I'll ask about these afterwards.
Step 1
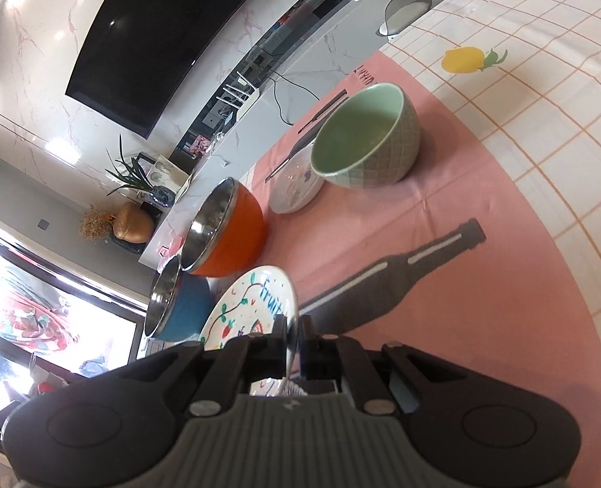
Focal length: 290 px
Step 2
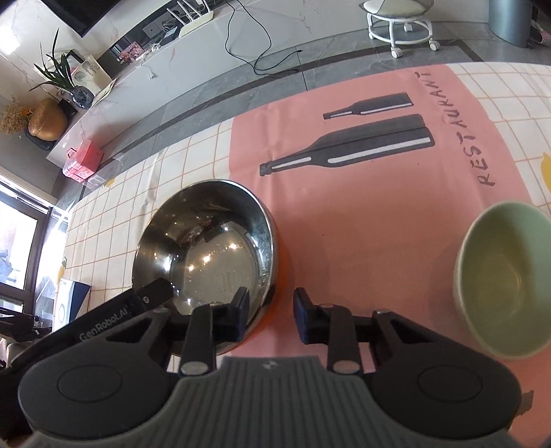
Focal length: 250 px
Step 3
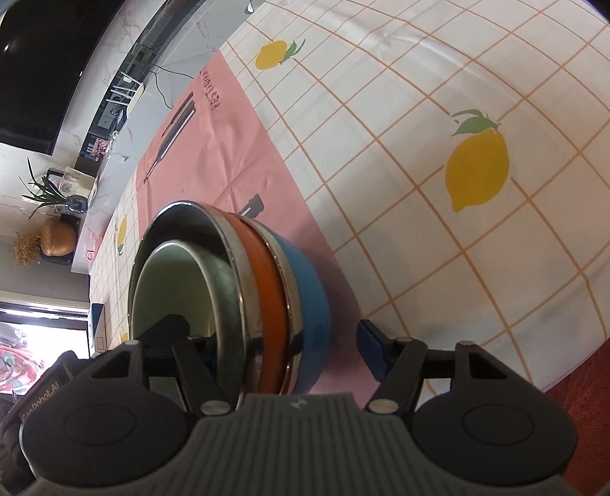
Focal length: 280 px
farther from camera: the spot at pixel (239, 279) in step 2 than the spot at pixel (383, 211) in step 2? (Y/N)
N.
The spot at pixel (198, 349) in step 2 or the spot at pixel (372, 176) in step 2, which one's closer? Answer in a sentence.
That would be the spot at pixel (198, 349) in step 2.
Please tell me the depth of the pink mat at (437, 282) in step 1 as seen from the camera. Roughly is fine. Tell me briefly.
6 inches, roughly.
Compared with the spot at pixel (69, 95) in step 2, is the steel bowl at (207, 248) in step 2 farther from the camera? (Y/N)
N.
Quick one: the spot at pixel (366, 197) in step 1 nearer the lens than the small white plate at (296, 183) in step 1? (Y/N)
Y.
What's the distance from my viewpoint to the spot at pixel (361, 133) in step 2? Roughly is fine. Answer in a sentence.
The spot at pixel (361, 133) in step 2 sits about 9 inches away.
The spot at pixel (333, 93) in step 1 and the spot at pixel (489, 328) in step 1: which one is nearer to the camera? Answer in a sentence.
Pretty sure it's the spot at pixel (489, 328) in step 1.
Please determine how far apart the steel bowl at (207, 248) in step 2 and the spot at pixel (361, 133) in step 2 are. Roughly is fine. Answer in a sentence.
I get 7 inches.
